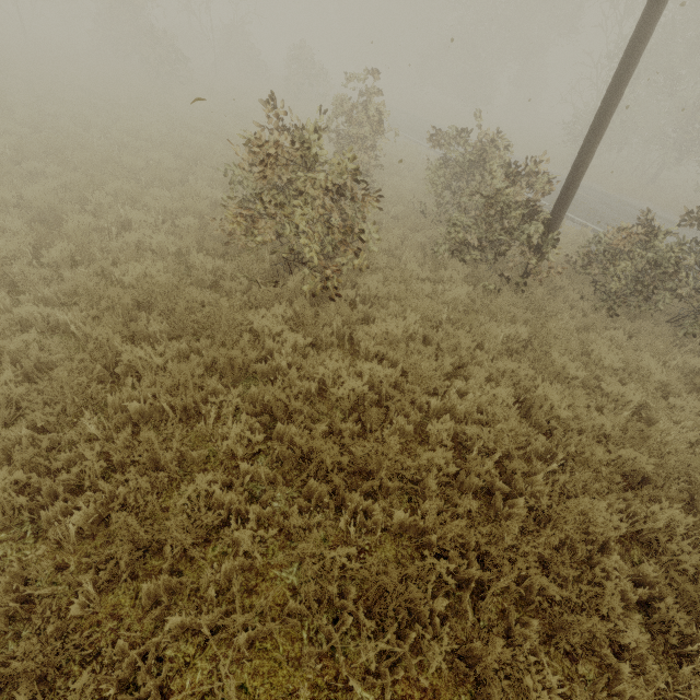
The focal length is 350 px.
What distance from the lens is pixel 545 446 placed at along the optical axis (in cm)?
489

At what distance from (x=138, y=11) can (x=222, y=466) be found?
93.9ft

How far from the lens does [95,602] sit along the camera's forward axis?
9.37ft

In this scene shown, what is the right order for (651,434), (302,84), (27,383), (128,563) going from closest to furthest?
(128,563) → (27,383) → (651,434) → (302,84)

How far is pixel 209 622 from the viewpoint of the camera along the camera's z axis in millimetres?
2793

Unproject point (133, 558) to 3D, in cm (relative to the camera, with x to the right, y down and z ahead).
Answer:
(-186, 180, 302)

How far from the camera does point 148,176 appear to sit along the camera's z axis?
29.9 feet

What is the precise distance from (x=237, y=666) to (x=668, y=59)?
94.4ft

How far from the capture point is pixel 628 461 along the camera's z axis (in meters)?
4.61

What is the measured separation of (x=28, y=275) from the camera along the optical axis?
5191mm

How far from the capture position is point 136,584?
3.07m

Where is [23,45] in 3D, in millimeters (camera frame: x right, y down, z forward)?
(-18030, -16822, 19328)

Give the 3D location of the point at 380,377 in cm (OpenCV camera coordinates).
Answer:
(45, 42, 529)

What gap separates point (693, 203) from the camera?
18266 mm

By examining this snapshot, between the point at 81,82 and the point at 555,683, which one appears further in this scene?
the point at 81,82

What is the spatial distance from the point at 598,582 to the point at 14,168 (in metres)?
12.9

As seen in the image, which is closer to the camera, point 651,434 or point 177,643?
point 177,643

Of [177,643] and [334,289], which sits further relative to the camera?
[334,289]

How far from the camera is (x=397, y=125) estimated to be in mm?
22891

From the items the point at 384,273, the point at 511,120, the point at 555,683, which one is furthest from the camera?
the point at 511,120

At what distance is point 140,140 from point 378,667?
15155mm
